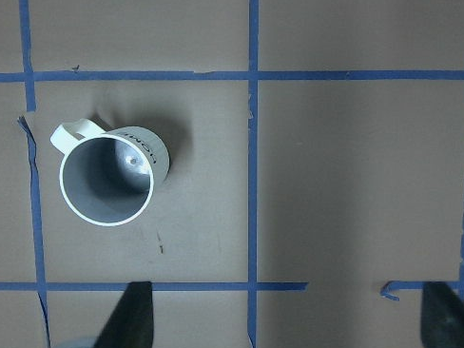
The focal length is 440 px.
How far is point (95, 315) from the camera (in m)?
0.508
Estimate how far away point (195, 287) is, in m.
0.505
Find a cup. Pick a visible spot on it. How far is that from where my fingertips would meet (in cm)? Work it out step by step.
Where the fingertips would meet: at (283, 293), depth ≈ 16.0 cm
Cup: at (112, 170), depth ≈ 48.4 cm
Ahead = object depth − fingertip depth = 48.4 − 16.0 = 32.4 cm
Right of the fingertips ≈ -16.3 cm
Down from the fingertips ≈ -1.8 cm
Distance = √(ahead² + right² + down²) = √(32.4² + (-16.3)² + (-1.8)²) = 36.3 cm
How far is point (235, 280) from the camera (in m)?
0.503
